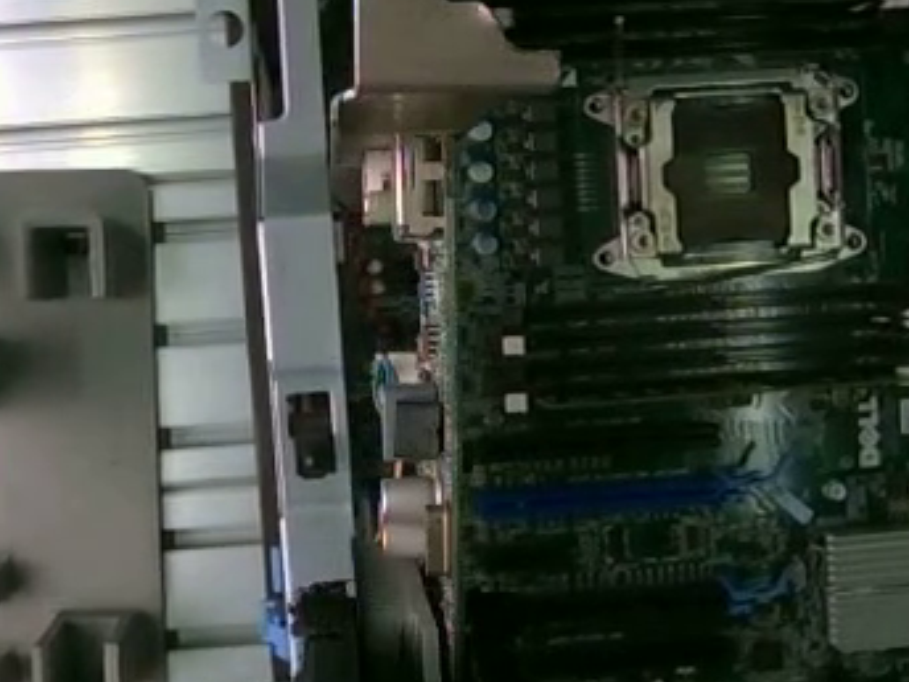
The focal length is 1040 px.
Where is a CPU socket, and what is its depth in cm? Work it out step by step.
Location: (730, 157)
Edges: (619, 180), (840, 167)
Apparent span = √((840 - 619)² + (180 - 167)²) = 221 px
True span ≈ 8.3 cm
Depth = focal length × true span / apparent span = 1040 × 8.3 / 221 = 39.1 cm
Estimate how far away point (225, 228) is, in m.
0.401
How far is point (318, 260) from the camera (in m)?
0.234
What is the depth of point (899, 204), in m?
0.386
